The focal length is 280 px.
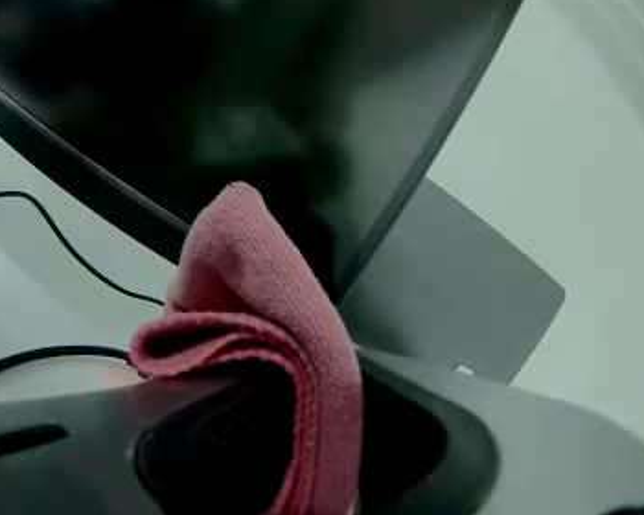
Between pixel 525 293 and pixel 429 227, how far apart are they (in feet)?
0.74

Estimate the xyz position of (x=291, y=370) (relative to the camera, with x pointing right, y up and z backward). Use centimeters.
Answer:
(-0.9, -3.5, -8.5)

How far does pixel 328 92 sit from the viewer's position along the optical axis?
0.322 ft

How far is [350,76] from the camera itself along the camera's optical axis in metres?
0.10

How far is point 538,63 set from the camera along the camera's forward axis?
1.234ft

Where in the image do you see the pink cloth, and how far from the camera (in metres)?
(326,398), 0.084 metres

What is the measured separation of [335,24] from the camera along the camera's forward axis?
3.45 inches

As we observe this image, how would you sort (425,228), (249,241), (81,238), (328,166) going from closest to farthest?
(249,241)
(328,166)
(81,238)
(425,228)

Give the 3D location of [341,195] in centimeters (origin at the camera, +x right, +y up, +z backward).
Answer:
(0.8, 2.6, -11.4)

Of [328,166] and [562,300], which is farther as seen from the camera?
[562,300]

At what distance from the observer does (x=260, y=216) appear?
0.09 metres

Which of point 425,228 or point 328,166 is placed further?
point 425,228

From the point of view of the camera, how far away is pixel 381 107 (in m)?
0.10

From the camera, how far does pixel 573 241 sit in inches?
17.65

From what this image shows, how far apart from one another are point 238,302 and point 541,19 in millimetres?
743

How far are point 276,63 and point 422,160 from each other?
0.239 feet

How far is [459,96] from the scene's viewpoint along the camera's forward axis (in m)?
0.10

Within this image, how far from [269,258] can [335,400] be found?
49mm
